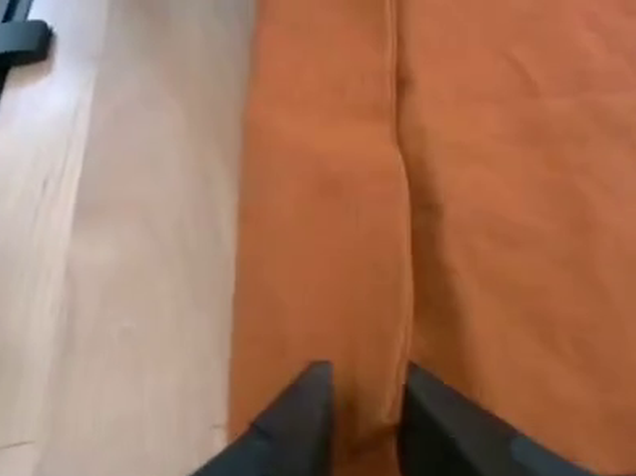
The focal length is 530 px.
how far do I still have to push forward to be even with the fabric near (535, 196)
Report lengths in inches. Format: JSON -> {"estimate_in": 2.4}
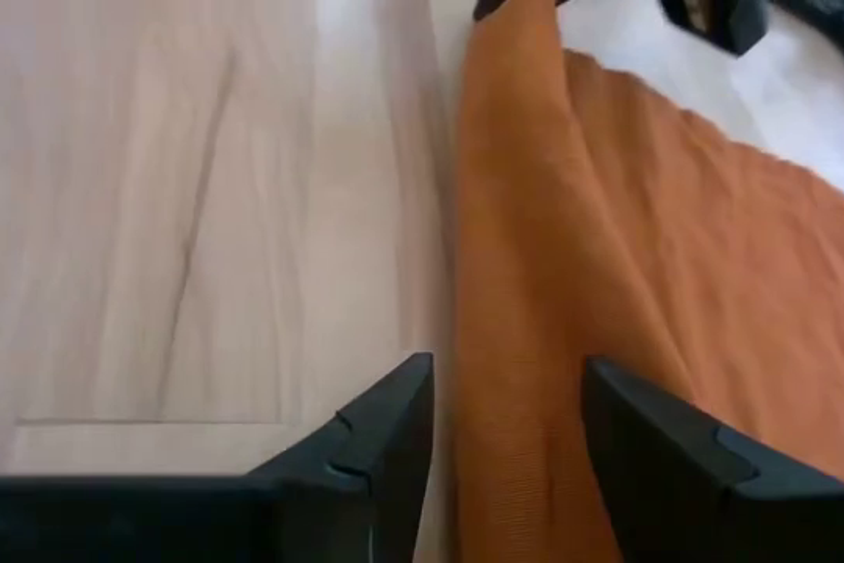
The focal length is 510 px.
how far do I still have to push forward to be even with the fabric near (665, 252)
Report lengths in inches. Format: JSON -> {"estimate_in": 3.6}
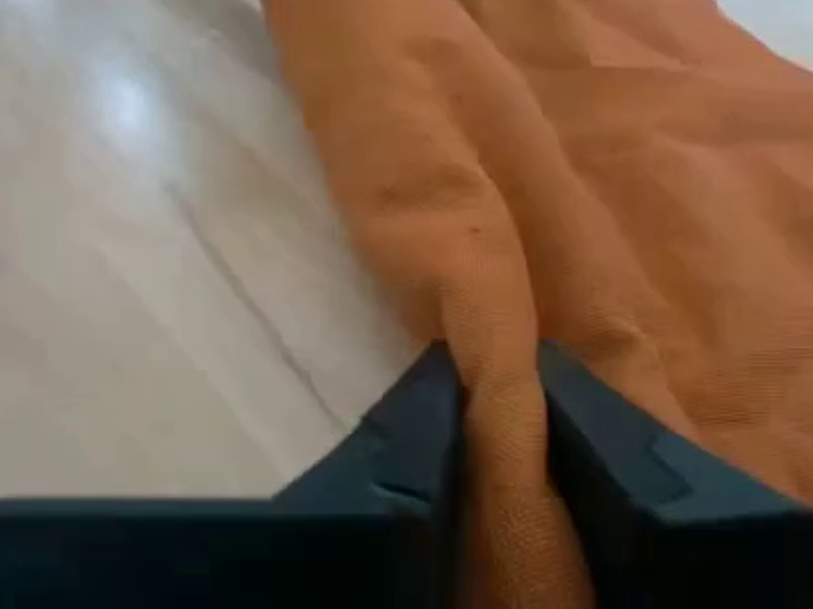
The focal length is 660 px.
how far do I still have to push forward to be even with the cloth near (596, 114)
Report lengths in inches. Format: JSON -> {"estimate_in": 3.2}
